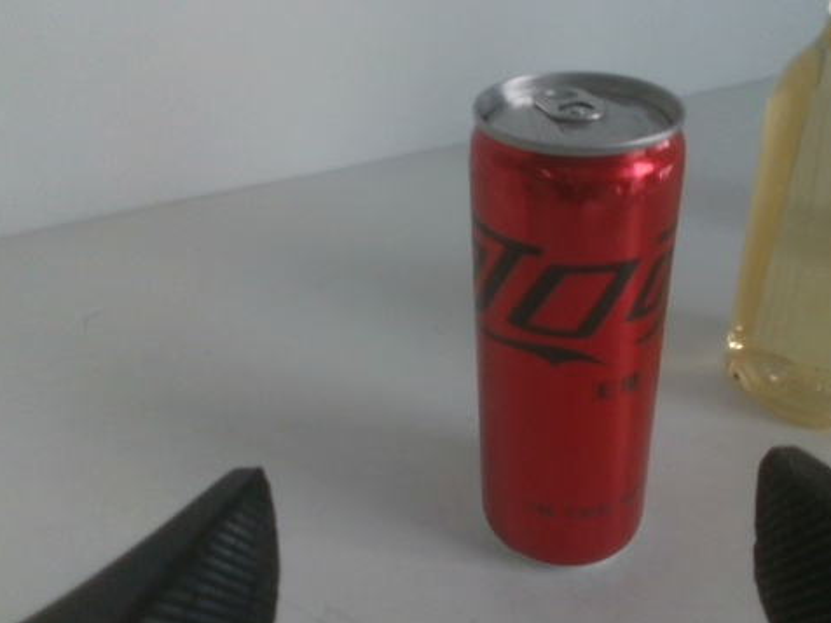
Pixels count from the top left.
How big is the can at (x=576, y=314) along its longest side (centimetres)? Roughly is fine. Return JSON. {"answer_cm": 16}
